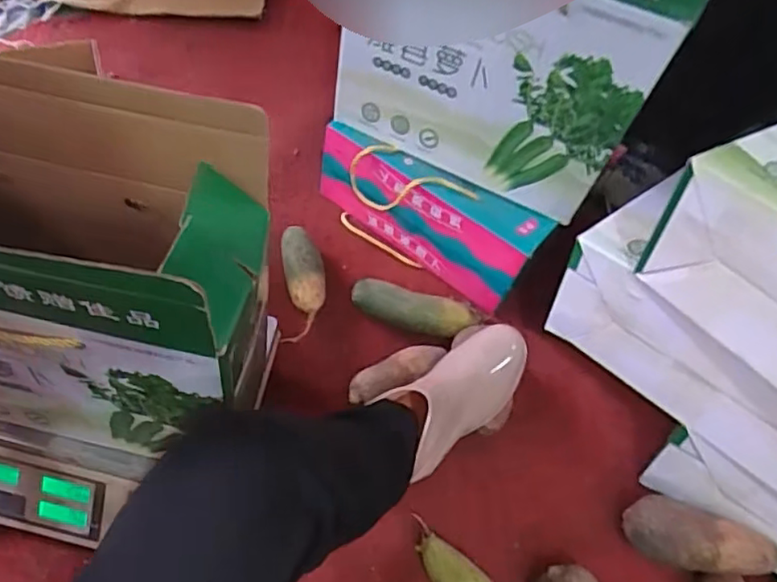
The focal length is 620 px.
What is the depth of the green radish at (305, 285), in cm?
85.3
